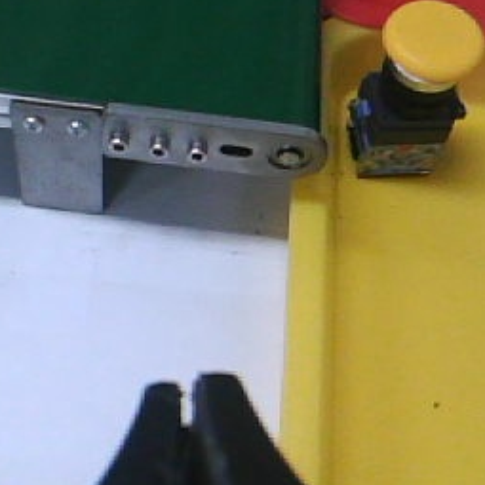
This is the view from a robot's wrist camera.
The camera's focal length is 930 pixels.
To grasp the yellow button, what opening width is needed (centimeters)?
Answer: 3.7 cm
